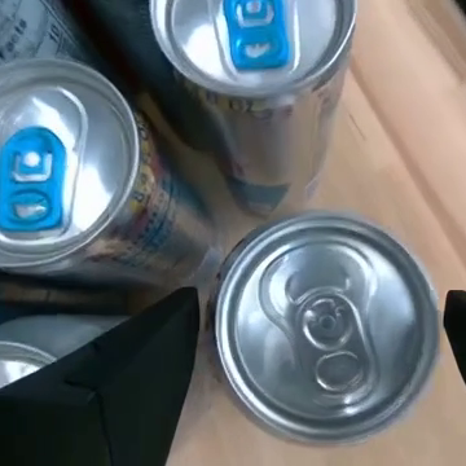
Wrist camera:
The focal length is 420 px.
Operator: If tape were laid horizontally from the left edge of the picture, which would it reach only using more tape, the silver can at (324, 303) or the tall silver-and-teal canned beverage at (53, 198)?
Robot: the silver can
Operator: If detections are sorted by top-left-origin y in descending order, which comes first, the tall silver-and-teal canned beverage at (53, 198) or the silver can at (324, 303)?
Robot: the silver can
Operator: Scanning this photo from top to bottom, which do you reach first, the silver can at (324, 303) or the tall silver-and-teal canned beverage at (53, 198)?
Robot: the tall silver-and-teal canned beverage
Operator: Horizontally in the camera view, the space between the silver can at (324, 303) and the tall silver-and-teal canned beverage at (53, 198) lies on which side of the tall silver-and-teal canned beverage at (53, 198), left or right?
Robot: right
